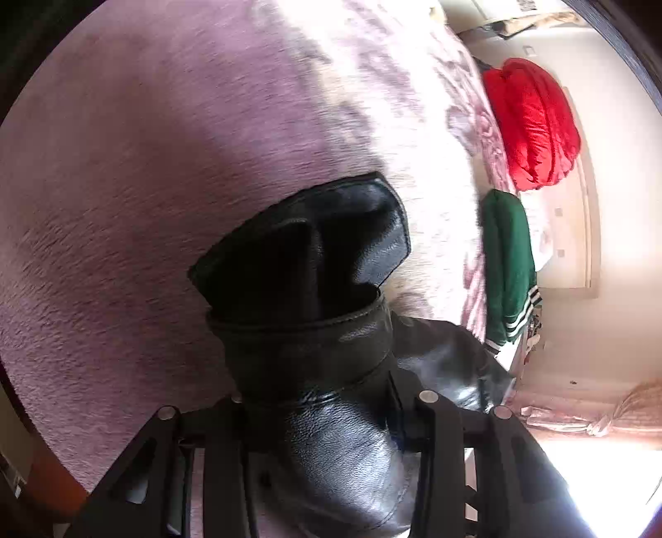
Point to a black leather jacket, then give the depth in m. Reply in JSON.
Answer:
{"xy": [314, 298], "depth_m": 0.087}

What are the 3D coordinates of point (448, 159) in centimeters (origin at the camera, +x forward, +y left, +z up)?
(30.7, -16.1, 16.9)

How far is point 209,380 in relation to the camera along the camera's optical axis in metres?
0.117

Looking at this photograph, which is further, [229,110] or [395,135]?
[395,135]

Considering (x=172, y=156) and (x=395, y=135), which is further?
(x=395, y=135)

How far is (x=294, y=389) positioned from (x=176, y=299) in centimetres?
7.5

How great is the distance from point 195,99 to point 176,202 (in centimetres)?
6.2

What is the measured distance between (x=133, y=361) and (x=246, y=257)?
3.08 inches

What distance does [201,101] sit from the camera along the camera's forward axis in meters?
0.105

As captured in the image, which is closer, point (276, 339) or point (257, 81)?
point (276, 339)

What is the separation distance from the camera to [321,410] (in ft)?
0.246

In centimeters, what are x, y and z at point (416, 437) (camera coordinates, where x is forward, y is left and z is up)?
(6.8, -2.6, -4.9)

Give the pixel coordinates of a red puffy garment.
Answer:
(533,123)

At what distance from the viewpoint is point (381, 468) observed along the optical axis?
0.078m

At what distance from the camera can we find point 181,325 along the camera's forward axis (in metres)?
0.109

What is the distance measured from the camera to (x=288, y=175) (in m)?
0.147

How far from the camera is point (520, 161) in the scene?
0.714 meters

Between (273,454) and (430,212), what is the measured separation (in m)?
0.265

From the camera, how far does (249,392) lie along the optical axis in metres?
0.077
